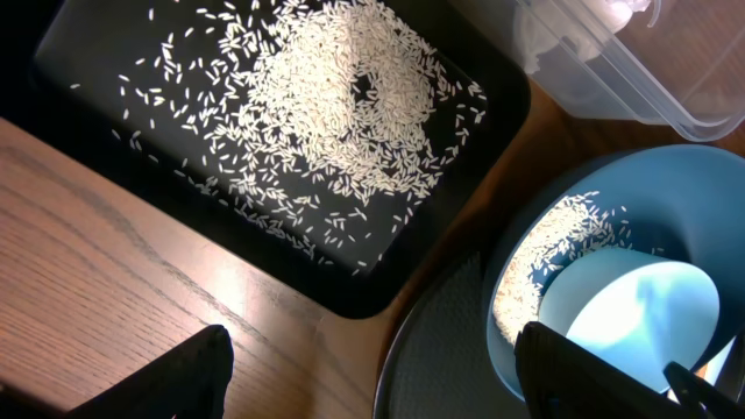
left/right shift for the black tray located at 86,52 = Left 17.8 centimetres.
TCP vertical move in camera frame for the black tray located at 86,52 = Up.
